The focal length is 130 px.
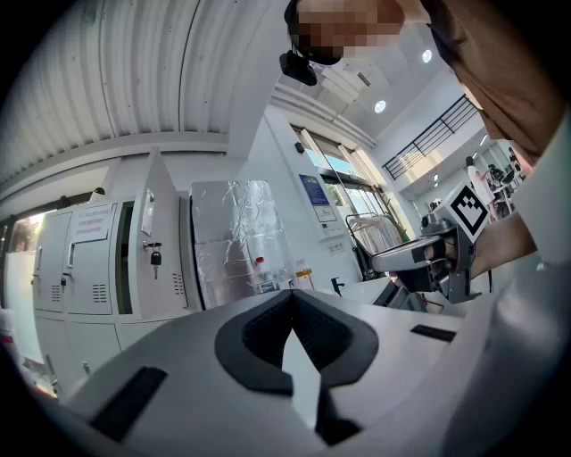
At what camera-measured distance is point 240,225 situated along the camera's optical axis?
1.982 feet

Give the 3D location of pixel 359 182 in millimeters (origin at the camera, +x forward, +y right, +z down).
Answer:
(2865, 1696, -1078)

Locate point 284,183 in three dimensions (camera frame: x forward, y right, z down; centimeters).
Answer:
(141.7, -4.2, -48.7)

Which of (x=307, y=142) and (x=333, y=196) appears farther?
(x=307, y=142)

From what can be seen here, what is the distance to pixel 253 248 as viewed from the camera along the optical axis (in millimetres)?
589

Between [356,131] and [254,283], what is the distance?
14.805 feet

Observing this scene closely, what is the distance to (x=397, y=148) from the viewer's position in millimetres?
3022

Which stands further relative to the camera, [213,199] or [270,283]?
[213,199]

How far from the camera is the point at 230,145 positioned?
3.806ft

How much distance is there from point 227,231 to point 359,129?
175.13 inches

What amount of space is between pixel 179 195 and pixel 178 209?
6.9 cm

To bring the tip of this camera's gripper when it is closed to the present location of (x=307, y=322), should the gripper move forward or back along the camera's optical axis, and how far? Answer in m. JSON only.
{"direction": "back", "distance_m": 0.026}

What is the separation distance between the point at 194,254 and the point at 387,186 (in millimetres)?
4329

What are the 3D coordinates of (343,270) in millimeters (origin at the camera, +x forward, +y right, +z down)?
(1278, 569, 437)

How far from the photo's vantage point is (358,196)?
100.28 inches

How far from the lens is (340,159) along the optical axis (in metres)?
3.030

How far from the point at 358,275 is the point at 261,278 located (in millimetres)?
1252

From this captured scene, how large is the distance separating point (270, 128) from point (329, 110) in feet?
6.267

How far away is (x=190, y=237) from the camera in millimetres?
481

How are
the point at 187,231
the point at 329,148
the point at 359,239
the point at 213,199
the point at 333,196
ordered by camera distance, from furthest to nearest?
1. the point at 329,148
2. the point at 333,196
3. the point at 359,239
4. the point at 213,199
5. the point at 187,231

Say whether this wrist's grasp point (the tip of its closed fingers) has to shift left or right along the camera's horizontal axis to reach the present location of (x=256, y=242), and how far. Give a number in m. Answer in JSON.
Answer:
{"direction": "left", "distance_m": 0.153}

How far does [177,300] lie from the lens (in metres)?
0.323

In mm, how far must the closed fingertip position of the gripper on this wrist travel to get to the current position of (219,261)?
492

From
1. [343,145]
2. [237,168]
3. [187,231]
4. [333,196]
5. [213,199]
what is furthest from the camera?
[343,145]

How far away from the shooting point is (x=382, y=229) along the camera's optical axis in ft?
5.409

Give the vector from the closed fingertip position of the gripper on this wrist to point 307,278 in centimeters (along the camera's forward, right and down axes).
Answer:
(42.5, 7.2, 15.4)

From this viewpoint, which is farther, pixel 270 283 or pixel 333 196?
pixel 333 196
